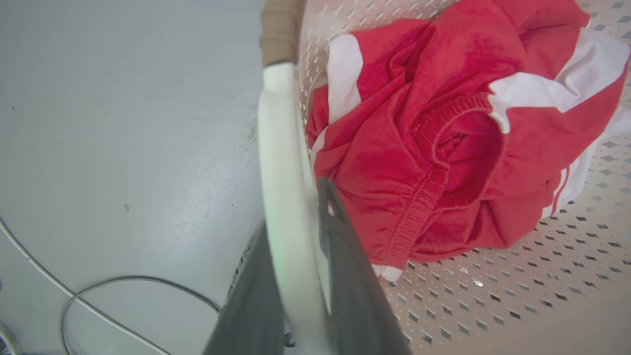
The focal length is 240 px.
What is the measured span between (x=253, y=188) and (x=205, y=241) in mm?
119

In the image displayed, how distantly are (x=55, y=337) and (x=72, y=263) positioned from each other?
0.16 meters

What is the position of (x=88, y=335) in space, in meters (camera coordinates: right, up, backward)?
(-0.403, -0.296, -0.404)

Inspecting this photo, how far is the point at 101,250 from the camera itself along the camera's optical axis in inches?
15.00

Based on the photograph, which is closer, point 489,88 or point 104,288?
point 489,88

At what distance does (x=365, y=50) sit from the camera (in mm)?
200

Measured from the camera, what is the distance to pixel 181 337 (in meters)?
0.43

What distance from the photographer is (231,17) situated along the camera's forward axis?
1.108 feet

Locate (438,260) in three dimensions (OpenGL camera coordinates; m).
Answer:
(0.130, -0.095, -0.250)

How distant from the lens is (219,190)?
1.269 feet

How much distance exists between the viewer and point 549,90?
194mm

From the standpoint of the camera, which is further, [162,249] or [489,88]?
[162,249]

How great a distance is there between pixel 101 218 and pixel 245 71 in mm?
324

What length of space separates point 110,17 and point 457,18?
1.416 ft

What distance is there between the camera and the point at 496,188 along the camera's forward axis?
0.698ft

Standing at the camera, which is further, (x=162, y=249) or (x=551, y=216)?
(x=162, y=249)

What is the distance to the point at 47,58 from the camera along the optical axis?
323mm

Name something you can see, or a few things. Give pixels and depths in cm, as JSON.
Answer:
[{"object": "red-and-white garment", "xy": [419, 148], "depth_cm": 20.6}]
